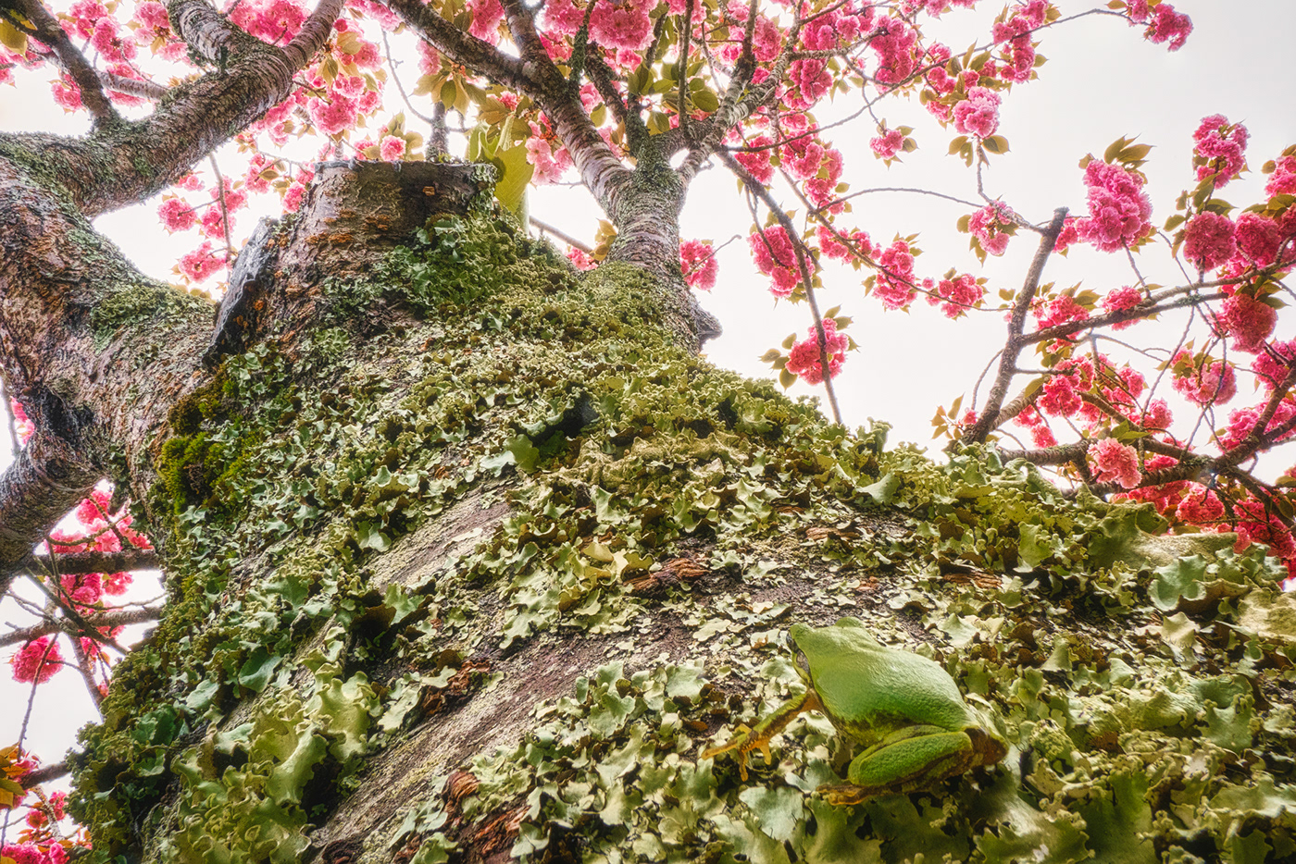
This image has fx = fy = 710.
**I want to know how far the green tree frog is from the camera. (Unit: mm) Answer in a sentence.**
The depth at the green tree frog is 97 mm.

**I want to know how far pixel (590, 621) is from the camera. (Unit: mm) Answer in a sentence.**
The depth at pixel (590, 621) is 129 mm.

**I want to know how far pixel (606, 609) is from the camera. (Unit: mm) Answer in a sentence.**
The depth at pixel (606, 609) is 129 mm.

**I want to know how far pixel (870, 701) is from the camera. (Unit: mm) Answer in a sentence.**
The depth at pixel (870, 701) is 97 mm.

